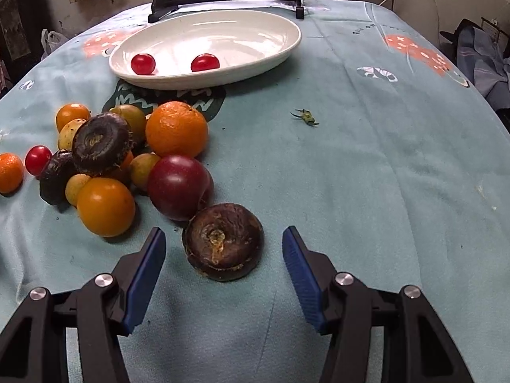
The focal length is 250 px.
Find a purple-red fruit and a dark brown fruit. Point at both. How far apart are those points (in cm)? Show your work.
Purple-red fruit: at (180, 186), depth ≈ 13.0 cm
Dark brown fruit: at (224, 246), depth ≈ 11.6 cm
Difference in the image plane ≈ 3.7 cm
Depth difference = 13.0 - 11.6 = 1.4 cm
Straight-line distance = sqrt(difference in the image plane^2 + depth difference^2) = sqrt(3.7^2 + 1.4^2) = 4.0 cm
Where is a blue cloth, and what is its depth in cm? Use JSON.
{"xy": [388, 149], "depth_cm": 16.4}
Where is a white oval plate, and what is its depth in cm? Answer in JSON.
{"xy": [269, 29], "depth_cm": 32.6}
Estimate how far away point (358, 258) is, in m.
0.12
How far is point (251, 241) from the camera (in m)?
0.12
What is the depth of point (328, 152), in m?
0.17
